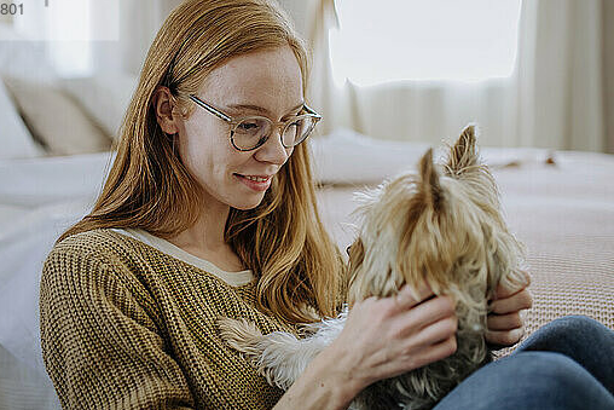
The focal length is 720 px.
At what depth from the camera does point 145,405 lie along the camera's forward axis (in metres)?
0.89

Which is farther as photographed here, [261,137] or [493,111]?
[493,111]

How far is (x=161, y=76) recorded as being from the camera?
43.0 inches

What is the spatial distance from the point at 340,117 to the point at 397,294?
13.5 ft

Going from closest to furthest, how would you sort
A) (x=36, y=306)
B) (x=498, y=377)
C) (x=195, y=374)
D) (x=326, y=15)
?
(x=498, y=377)
(x=195, y=374)
(x=36, y=306)
(x=326, y=15)

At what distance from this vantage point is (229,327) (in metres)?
1.04

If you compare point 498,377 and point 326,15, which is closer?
point 498,377

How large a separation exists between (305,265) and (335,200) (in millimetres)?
825

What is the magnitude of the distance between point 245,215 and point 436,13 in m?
3.74

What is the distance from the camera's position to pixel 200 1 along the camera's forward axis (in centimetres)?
109

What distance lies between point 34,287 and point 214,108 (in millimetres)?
544

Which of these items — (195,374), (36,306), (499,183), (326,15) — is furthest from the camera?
(326,15)

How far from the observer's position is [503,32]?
4.65 meters

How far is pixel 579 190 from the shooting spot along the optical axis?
227 cm

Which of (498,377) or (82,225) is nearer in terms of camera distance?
(498,377)

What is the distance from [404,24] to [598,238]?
11.2 feet

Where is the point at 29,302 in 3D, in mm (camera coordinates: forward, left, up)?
(1320, 513, -181)

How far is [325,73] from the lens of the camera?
15.1ft

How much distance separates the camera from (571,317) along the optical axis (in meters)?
1.03

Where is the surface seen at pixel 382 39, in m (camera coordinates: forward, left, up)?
(4.76, -0.50, 1.11)

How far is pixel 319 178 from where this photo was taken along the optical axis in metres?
2.06

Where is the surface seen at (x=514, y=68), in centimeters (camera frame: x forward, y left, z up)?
(469, -136, 90)

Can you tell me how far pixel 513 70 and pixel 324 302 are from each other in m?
3.88
